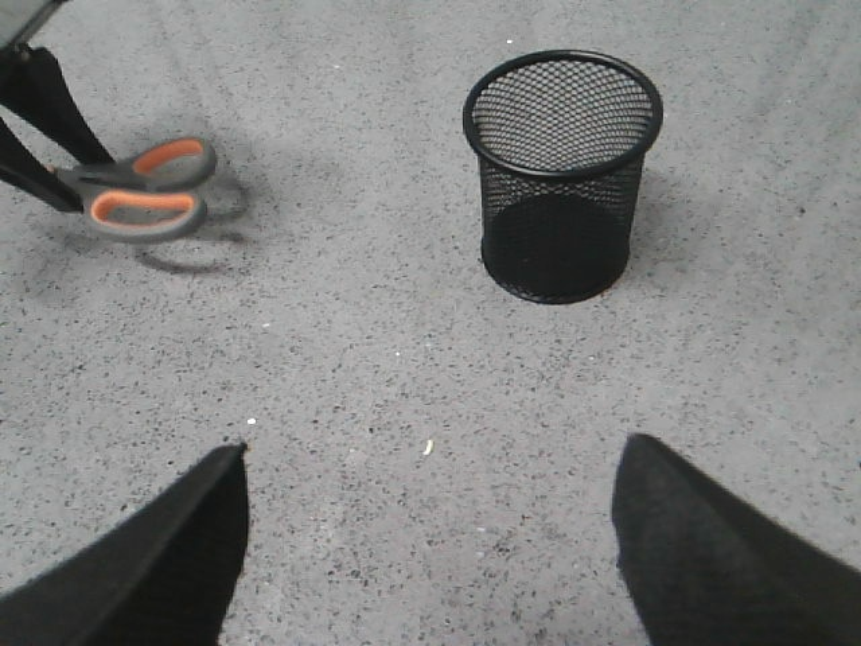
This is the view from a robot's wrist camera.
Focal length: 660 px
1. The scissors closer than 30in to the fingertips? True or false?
true
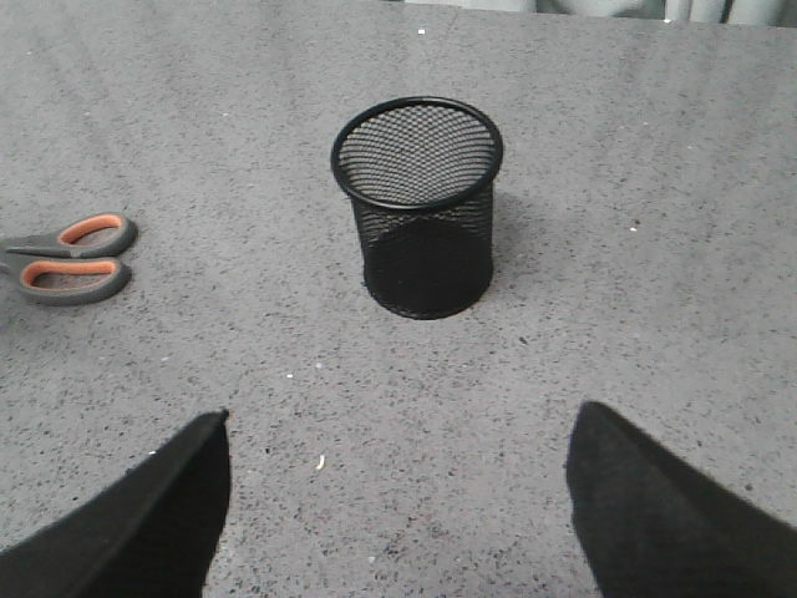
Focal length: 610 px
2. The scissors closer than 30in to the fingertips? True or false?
true
